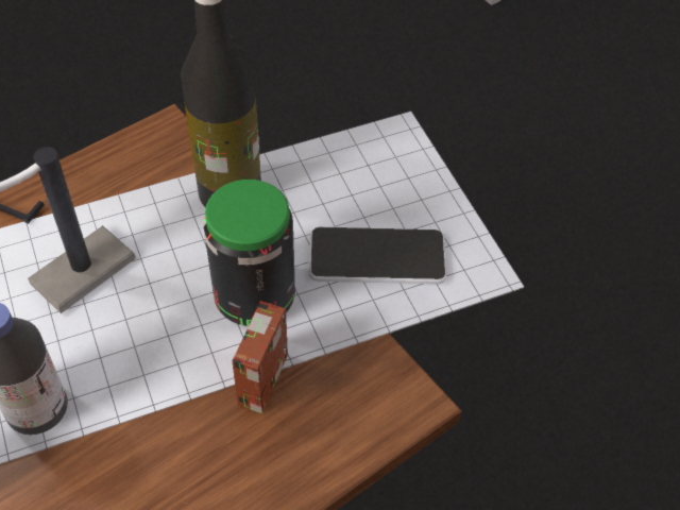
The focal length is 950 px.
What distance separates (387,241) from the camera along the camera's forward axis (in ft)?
3.539

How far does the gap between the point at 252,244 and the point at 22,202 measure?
0.367m

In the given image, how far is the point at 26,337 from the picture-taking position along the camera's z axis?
84.7 centimetres

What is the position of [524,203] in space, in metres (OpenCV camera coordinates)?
(0.429, -0.120, 2.233)

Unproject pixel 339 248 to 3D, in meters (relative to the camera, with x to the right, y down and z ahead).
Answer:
(-0.001, -0.008, 1.072)

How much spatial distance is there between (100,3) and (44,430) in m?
1.965

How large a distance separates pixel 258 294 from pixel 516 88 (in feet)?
5.462

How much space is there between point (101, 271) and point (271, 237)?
0.238 metres

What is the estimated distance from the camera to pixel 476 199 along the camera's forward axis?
88.11 inches

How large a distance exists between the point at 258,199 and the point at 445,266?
245 mm

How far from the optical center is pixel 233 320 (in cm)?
100.8

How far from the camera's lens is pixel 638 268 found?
6.973 ft

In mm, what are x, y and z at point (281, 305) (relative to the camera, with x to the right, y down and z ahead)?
(-62, 53, 999)

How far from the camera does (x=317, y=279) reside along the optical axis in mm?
1050

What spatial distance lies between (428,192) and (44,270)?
451 millimetres

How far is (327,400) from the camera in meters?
0.967

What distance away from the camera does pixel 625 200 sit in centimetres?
224.5

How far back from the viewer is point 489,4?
267.2 centimetres
